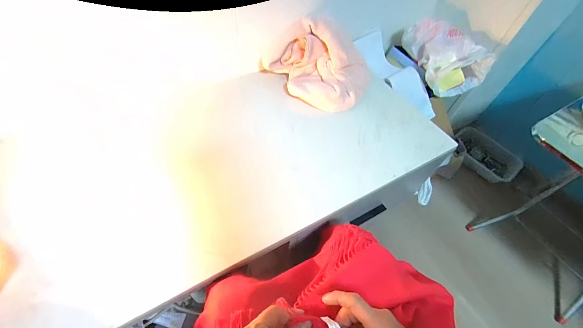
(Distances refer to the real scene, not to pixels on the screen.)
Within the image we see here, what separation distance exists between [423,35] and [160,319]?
1119 millimetres

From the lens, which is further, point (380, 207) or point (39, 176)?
point (380, 207)

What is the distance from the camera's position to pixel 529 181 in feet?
3.77

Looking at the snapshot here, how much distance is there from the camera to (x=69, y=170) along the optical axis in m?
0.58

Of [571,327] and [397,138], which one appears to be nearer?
[397,138]

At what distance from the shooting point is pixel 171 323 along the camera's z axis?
0.62 metres

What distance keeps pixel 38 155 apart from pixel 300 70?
66.1 cm

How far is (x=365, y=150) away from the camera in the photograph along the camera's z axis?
2.100ft

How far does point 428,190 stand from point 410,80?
376 mm

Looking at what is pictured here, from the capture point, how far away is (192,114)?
74.5 centimetres

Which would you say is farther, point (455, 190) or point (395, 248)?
point (455, 190)

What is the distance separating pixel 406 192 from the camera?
970mm

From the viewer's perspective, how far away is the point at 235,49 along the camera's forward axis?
3.362 ft

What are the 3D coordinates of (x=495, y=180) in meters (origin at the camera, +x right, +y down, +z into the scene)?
(0.868, 0.070, 1.112)

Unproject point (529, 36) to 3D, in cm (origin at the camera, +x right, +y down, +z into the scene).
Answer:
(93.2, -50.1, 102.2)

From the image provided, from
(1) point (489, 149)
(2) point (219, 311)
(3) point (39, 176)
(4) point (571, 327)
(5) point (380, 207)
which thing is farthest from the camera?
(1) point (489, 149)

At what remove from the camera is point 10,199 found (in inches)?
19.66

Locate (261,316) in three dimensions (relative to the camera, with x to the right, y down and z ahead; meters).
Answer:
(-0.035, 0.181, 0.310)

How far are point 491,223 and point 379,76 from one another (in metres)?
0.70

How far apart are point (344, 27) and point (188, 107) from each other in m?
0.63

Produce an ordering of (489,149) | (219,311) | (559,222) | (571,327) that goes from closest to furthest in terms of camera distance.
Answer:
(219,311), (571,327), (559,222), (489,149)

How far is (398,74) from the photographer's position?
2.868 feet

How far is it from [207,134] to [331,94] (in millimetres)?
354
